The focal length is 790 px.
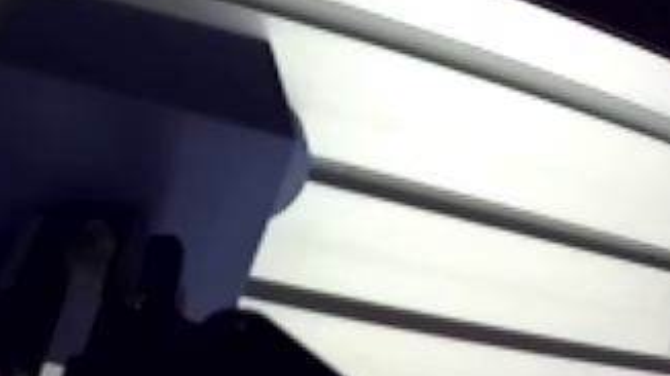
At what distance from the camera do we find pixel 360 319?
0.291 m

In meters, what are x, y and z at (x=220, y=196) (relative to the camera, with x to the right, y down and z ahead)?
(-0.026, 0.002, 0.177)

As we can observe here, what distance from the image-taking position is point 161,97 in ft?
0.548

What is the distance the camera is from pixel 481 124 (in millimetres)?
260

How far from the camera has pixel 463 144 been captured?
10.32 inches

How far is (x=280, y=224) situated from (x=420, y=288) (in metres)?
0.060

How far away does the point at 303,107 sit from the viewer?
247 millimetres

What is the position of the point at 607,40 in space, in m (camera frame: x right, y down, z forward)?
(0.093, -0.049, 0.253)

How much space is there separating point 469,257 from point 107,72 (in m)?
0.160

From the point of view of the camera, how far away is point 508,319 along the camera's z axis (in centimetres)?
30.2

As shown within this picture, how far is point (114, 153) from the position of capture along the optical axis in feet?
0.549

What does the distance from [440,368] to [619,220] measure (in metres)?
0.091

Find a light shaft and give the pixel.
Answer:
(79, 298)

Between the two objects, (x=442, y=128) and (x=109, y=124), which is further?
(x=442, y=128)

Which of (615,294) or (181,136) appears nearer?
(181,136)

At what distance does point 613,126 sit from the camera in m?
0.269

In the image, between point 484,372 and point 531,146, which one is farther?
point 484,372

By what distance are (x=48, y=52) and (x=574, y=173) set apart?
0.186 m
